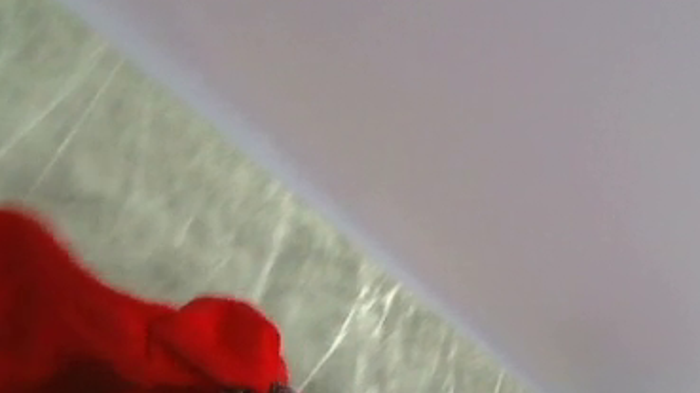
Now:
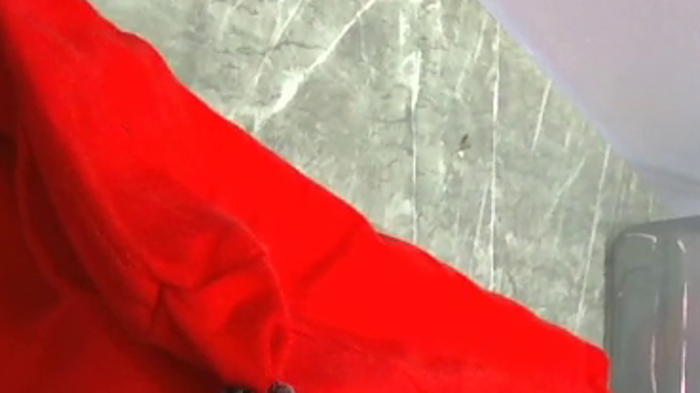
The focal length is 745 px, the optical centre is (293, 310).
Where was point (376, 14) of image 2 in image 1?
[335, 361]
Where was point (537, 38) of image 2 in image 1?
[493, 340]
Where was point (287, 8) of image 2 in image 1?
hidden
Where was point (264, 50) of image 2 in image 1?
out of view
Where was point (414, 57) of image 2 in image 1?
out of view
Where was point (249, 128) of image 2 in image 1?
out of view
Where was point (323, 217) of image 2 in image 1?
out of view
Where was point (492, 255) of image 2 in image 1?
out of view
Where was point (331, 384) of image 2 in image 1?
out of view
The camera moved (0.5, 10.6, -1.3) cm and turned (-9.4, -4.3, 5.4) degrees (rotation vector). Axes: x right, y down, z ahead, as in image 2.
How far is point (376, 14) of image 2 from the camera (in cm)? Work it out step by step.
Same point in image 1: (335, 361)
Lens distortion: small
With the camera's turn undone = (335, 361) rotated by (9.4, 4.3, -5.4) degrees = (391, 232)
Shift in y = 232 - 14 = 218 px
Pixels from centre = 232 - 310 = -78 px
Depth = (focal length · move down - pixels from centre · move ahead) / shift = (745 · 10.6 - (-78) · (-1.3)) / 218 = (7897 - 101.4) / 218 = 7795.6 / 218 = 35.8 cm
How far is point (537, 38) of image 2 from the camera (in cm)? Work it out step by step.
Same point in image 1: (493, 340)
Lens distortion: small
With the camera's turn undone = (493, 340) rotated by (9.4, 4.3, -5.4) degrees = (553, 194)
Shift in y = 194 - 38 = 156 px
Pixels from centre = 194 - 310 = -116 px
Depth = (focal length · move down - pixels from centre · move ahead) / shift = (745 · 10.6 - (-116) · (-1.3)) / 156 = (7897 - 150.8) / 156 = 7746.2 / 156 = 49.7 cm
